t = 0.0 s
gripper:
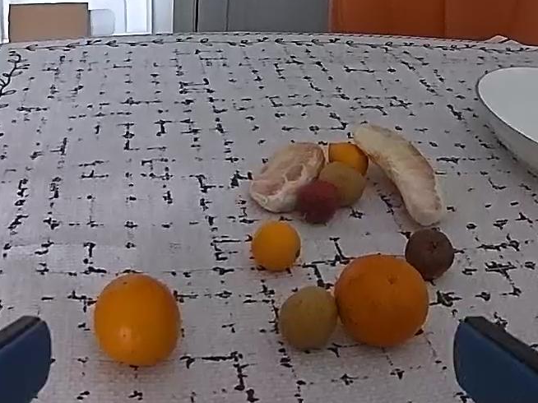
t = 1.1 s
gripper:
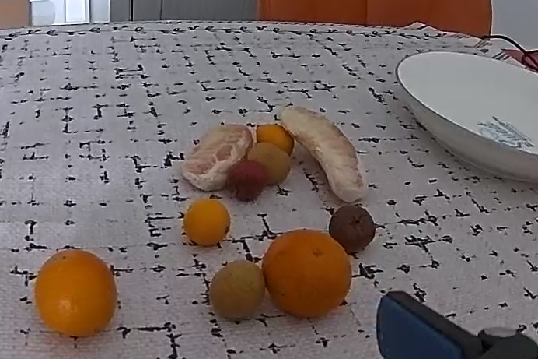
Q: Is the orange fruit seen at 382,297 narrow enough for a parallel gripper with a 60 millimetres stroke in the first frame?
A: yes
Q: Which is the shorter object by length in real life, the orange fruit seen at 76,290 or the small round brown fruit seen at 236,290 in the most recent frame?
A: small round brown fruit
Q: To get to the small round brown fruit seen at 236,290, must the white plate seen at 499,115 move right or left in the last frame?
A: left
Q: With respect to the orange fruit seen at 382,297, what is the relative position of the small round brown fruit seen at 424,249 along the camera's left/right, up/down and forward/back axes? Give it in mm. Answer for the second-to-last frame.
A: right by 32, up by 14 and forward by 51
